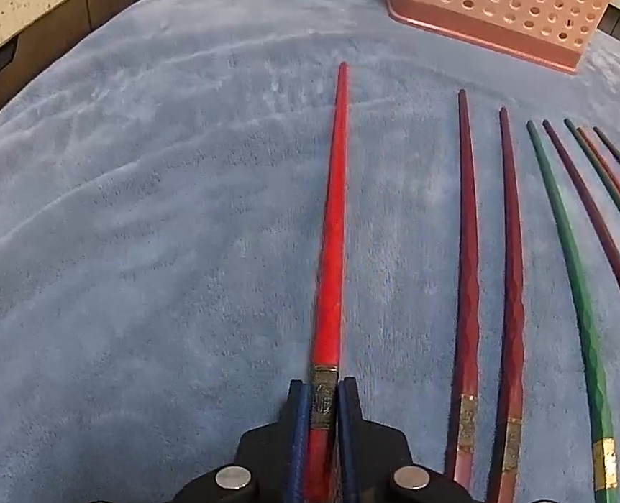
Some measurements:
From the bright red chopstick at x=330, y=242 to the spot at pixel x=449, y=342 it is 0.059 metres.
From the spot at pixel x=42, y=455 to the spot at pixel x=84, y=14 it is 0.363 metres.
From the spot at pixel x=490, y=485 to the spot at pixel x=138, y=360 it is 0.122 metres.
From the spot at pixel x=488, y=13 to the spot at pixel x=162, y=258 it is 0.317 metres.
